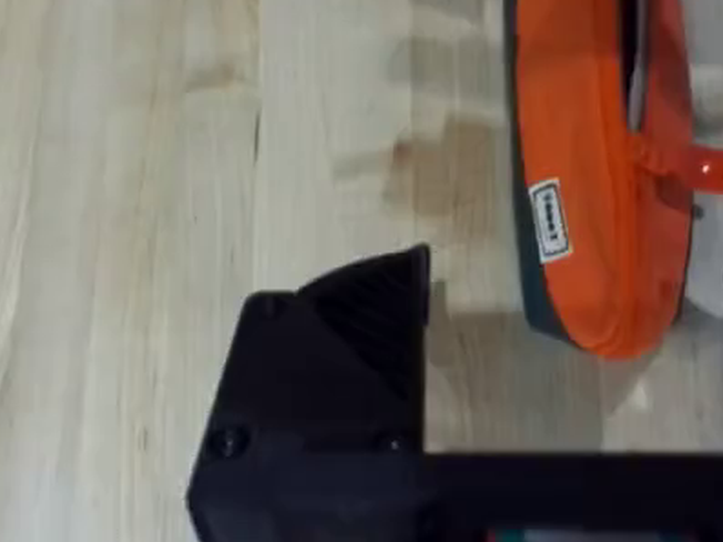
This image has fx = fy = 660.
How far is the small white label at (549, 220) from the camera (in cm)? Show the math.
True size ≈ 3.7 cm
Endpoints: (542, 180), (556, 259)
Apparent size = √((556 - 542)² + (259 - 180)²) = 80 px
Depth = focal length × true size / apparent size = 660 × 3.7 / 80 = 30.5 cm
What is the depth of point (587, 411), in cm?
33.1
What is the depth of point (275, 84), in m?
0.390
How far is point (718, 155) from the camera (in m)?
0.260
